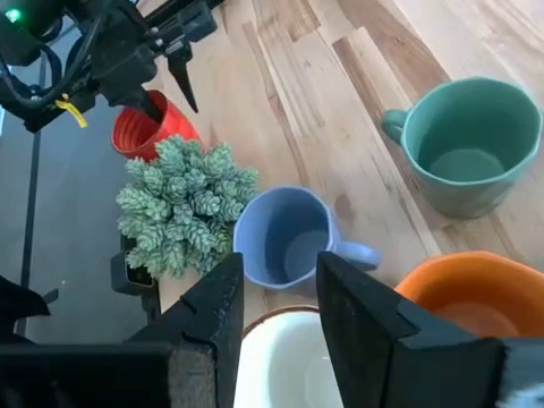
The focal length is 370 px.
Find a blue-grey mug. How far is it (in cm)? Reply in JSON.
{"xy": [287, 227], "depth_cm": 37.1}
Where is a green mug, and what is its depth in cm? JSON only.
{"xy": [468, 132], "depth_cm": 32.2}
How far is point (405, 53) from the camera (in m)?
0.42
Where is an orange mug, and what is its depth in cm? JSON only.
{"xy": [485, 292], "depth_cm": 23.0}
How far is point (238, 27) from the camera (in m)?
0.58
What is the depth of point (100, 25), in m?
0.33
